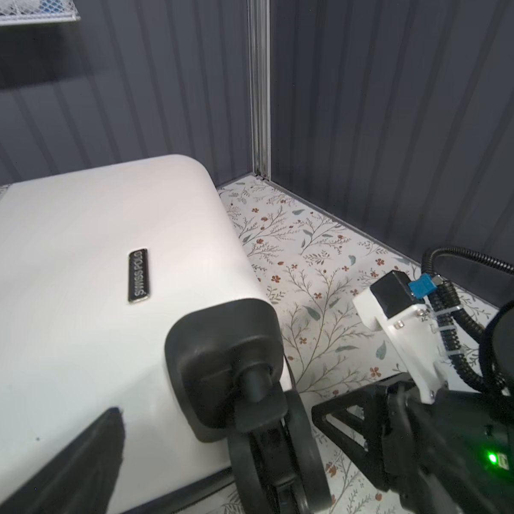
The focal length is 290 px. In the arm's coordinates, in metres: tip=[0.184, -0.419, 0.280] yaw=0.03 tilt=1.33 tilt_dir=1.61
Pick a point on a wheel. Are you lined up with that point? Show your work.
Wheel: at (309, 463)
Spot straight below the gripper: (262, 484)
Offset right in the picture ~ 0.023 m
Offset up in the picture ~ 0.006 m
Picture right, in the arm's axes = (cos(yaw), sin(yaw)) = (cos(0.03), sin(0.03)) = (1.000, 0.030)
Picture up, in the arm's axes = (-sin(yaw), cos(yaw)) = (-0.030, 1.000)
Move = offset right * picture right + offset up * picture up = 0.023 * (1.000, 0.030) + 0.006 * (-0.030, 1.000) = (0.023, 0.007) m
Target = tip + move = (0.184, -0.419) + (0.023, 0.007) = (0.207, -0.412) m
Length of the move = sqrt(0.023**2 + 0.007**2) = 0.024 m
Lined up (within 0.02 m)? 0.024 >= 0.02, so no
